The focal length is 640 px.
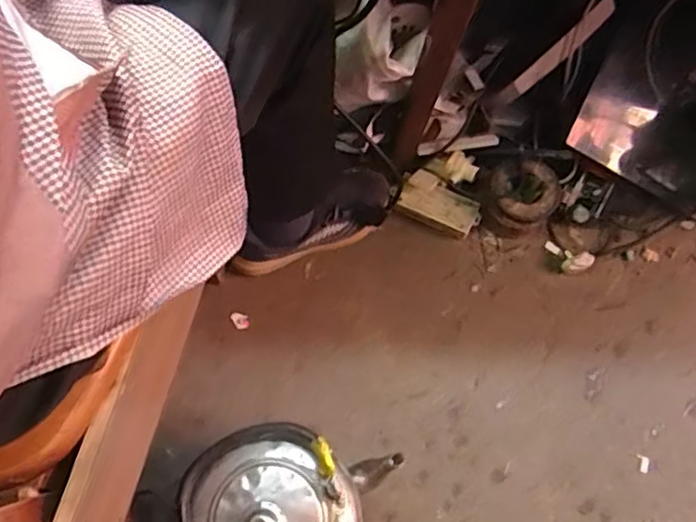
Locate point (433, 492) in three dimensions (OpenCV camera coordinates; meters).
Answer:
(0.126, 0.342, 0.954)

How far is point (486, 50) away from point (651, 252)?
44.5 centimetres

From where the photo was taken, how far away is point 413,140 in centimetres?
97.1

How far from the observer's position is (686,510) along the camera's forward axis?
0.97 meters

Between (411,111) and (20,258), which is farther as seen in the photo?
(411,111)

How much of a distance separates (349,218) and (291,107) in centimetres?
33.9

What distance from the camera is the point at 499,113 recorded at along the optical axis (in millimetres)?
1069

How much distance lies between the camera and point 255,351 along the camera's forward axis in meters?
1.01

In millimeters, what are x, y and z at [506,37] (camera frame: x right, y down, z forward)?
(239, -339, 982)

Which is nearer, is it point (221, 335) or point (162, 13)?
point (162, 13)

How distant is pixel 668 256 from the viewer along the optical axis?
1.11 metres

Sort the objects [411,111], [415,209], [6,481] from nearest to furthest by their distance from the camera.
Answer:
[6,481] → [411,111] → [415,209]

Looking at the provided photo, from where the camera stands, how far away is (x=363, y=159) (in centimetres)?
110.3

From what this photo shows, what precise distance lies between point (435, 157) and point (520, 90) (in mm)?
169

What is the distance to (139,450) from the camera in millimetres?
686

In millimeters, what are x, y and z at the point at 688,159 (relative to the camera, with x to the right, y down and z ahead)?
(562, -168, 1089)

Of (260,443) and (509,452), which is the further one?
(509,452)

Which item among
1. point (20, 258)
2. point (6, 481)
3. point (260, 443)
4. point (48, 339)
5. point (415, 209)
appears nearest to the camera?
point (20, 258)

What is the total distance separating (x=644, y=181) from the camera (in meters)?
1.09

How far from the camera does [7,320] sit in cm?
32.0

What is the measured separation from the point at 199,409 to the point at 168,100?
0.58 meters

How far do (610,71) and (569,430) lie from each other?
1.893 ft

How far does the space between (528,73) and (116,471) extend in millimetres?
821
